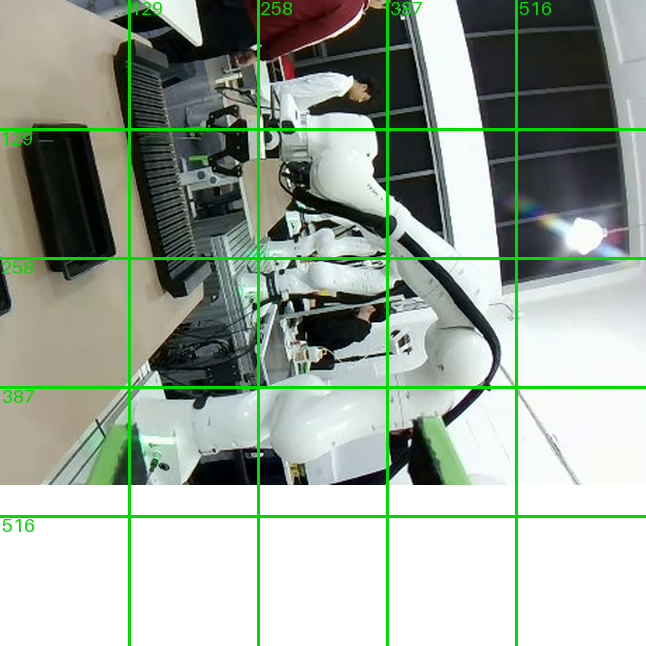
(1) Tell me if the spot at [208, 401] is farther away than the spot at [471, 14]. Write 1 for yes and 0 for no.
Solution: 0
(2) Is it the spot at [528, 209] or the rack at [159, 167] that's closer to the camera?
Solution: The rack at [159, 167].
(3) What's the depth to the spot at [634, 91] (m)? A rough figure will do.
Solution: About 4.5 metres.
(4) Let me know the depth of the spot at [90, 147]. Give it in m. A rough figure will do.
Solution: About 0.7 metres.
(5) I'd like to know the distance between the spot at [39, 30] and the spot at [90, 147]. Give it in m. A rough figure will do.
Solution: About 0.2 metres.
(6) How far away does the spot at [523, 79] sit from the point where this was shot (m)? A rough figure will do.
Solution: About 5.0 metres.
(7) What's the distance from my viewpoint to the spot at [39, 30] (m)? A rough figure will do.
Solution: About 0.6 metres.
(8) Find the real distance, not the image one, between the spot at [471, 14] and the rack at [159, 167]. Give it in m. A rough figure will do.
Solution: About 4.9 metres.
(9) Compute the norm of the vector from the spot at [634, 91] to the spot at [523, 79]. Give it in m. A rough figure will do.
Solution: About 1.2 metres.
